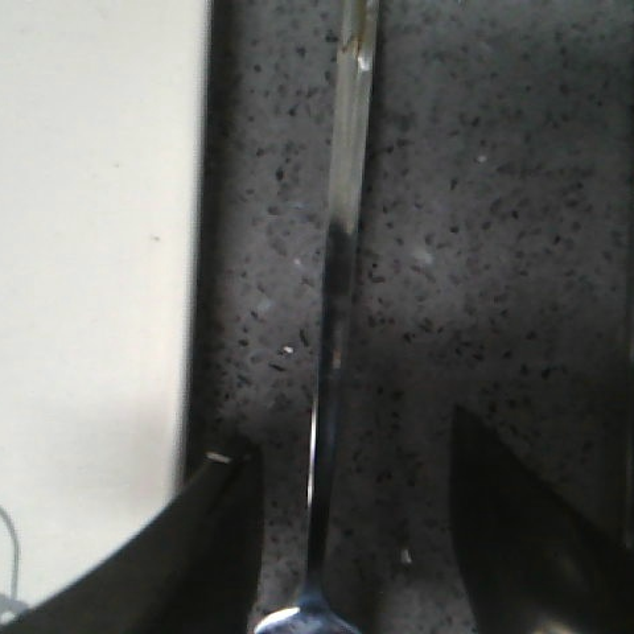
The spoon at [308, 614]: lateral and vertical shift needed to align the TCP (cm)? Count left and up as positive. (+1.2, -4.7)
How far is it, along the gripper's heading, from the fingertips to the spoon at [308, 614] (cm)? 1.6
